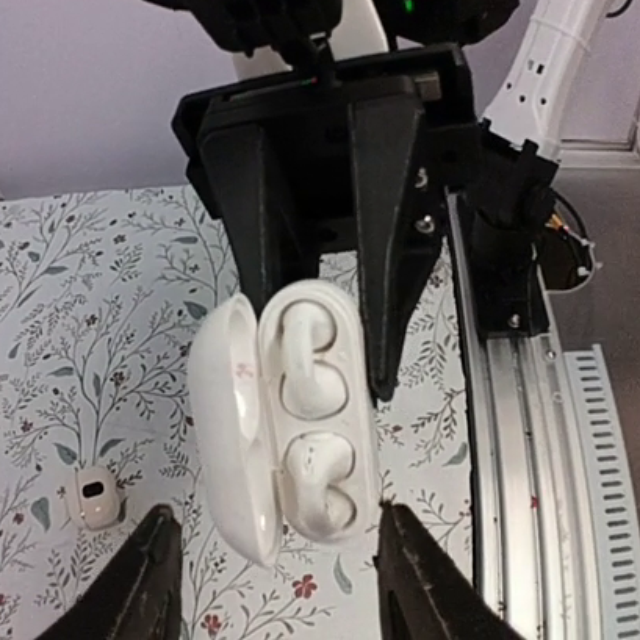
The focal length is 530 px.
### The white charging case near 243,424: how far in front of the fingers, along the direction the hand points? Tell me briefly.
20 millimeters ahead.

### Robot self-check: advance 40 millimeters in gripper direction; still short of the glossy white earbud near 320,460? True or false?
False

### What's the end-effector-frame vertical offset between the gripper's line and the white charging case near 243,424? Answer in a sentence.
Jog 10 millimeters up.

